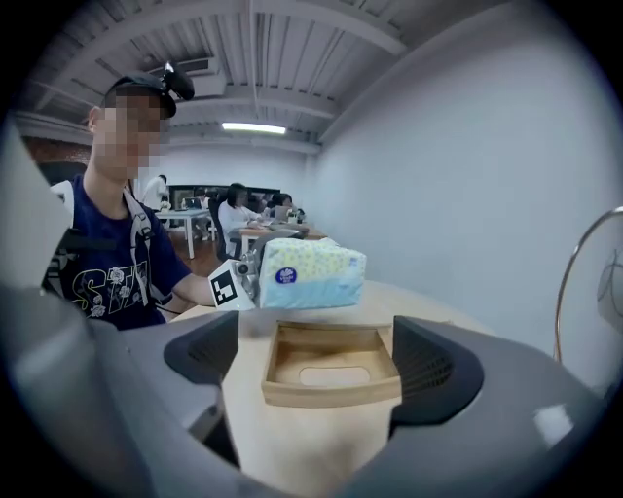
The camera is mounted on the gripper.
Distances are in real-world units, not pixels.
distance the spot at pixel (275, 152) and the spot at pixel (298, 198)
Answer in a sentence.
The distance is about 151 centimetres.
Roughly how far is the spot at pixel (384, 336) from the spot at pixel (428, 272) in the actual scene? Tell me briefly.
Somewhere around 108 centimetres.
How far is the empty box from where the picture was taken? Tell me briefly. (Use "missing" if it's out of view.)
Depth: 22 centimetres.
